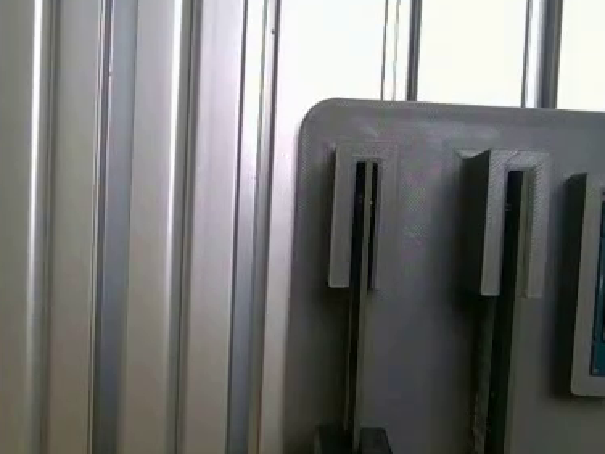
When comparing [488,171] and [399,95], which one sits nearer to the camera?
[488,171]

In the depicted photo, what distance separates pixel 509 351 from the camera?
0.157m

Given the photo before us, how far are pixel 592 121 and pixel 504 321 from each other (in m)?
0.062

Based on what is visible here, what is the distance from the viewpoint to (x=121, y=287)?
0.183 metres

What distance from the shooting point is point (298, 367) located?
0.576 feet

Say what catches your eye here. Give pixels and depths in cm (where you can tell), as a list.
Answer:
- ram (354, 295)
- grey plastic holder block (419, 359): 17.3 cm

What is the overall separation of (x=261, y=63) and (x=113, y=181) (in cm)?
5.4

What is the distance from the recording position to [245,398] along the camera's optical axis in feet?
0.594

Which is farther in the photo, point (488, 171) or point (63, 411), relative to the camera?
point (63, 411)

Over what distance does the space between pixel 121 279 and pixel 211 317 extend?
29mm

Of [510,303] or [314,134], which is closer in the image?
[510,303]

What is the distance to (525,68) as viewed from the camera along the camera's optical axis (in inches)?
7.23

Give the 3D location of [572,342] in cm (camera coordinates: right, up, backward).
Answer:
(7.1, -3.1, -16.6)

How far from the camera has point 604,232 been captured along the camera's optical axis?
16.2 cm

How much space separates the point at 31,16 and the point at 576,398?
0.188m

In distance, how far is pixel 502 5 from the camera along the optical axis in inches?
7.24

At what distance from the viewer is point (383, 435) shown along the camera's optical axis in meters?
0.147

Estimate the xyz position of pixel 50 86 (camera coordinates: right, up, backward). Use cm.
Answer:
(-7.3, 4.1, -18.5)
